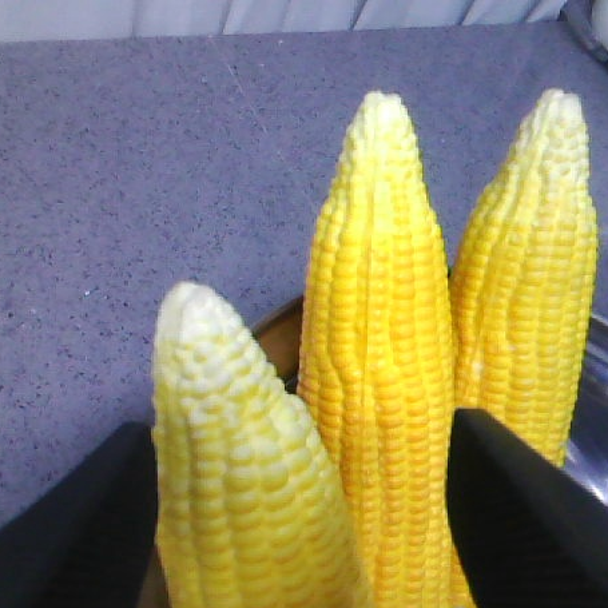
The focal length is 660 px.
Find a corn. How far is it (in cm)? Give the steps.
Position in the image: (523, 274)
Opposite edges: (456, 261), (593, 282)
Size in pixels = √((593 - 456)² + (282 - 261)²) = 139 px
Actual size ≈ 4.1 cm
Distance = focal length · actual size / size in pixels = 660 · 4.1 / 139 = 19.5 cm
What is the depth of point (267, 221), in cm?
42.0
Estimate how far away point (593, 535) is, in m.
0.078
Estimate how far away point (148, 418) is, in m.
0.322
